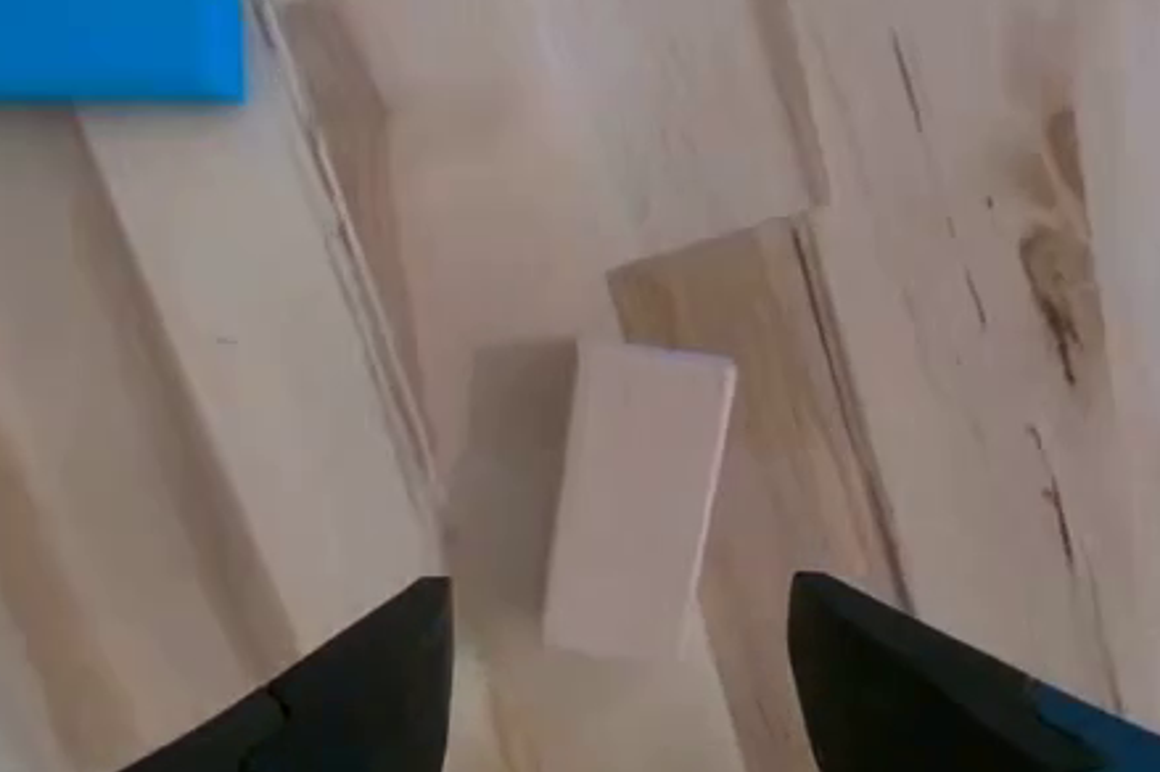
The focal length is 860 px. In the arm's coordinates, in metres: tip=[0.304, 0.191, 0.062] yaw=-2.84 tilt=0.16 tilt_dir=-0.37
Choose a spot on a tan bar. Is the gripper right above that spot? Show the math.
Tan bar: pixel (630, 498)
Going straight down, the gripper lands at: (645, 469)
Offset right in the image ~ -0.003 m
Offset up in the image ~ -0.006 m
Image right, in the arm's axes = (cos(yaw), sin(yaw)) = (cos(-2.84), sin(-2.84)) = (-0.955, -0.297)
Image up, in the arm's axes = (-sin(yaw), cos(yaw)) = (0.297, -0.955)
Move = offset right * image right + offset up * image up = -0.003 * (-0.955, -0.297) + (-0.006) * (0.297, -0.955) = (0.001, 0.007) m
New position = tip + move = (0.304, 0.191) + (0.001, 0.007) = (0.305, 0.198) m
Distance to move = sqrt(0.001**2 + 0.007**2) = 0.007 m
Lined up (within 0.02 m)? 0.007 < 0.02, so yes
